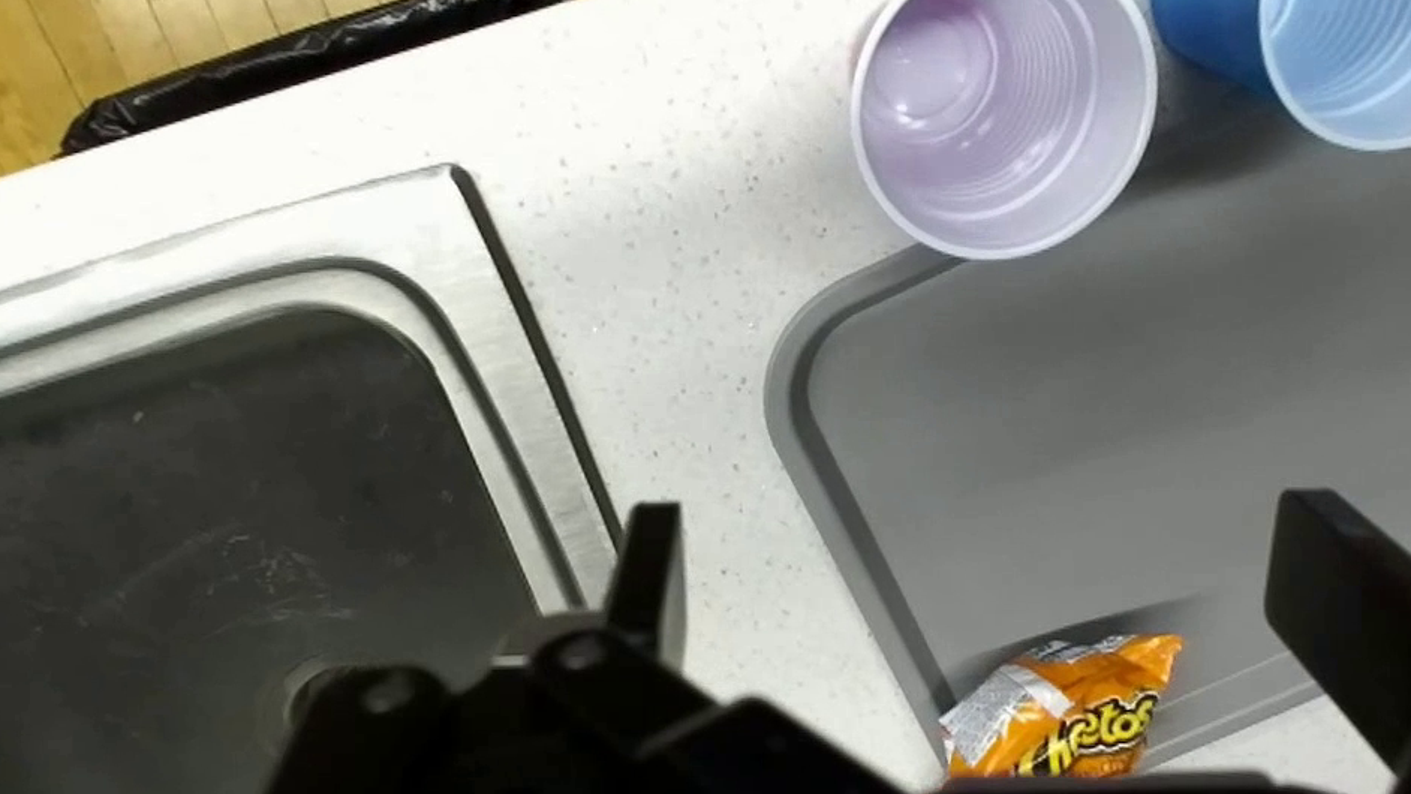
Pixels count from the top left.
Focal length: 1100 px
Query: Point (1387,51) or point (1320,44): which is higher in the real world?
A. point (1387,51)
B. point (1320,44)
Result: A
